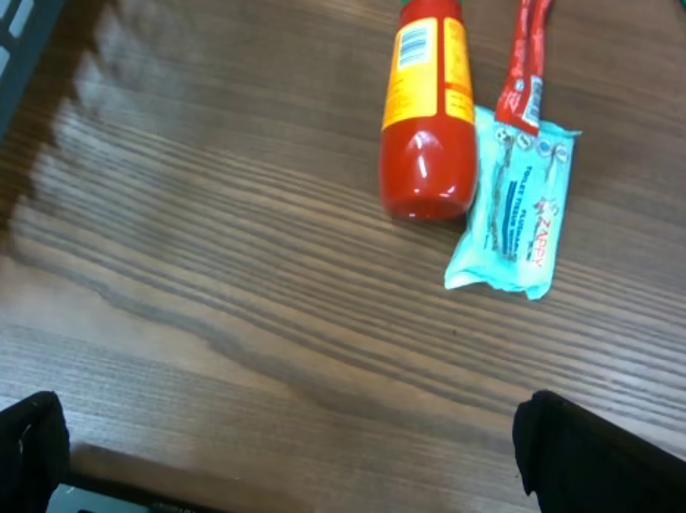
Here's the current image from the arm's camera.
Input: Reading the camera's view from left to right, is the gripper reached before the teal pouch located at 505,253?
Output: yes
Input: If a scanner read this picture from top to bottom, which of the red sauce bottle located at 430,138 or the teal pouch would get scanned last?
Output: the teal pouch
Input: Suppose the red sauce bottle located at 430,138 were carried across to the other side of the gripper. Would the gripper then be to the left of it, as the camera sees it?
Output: no
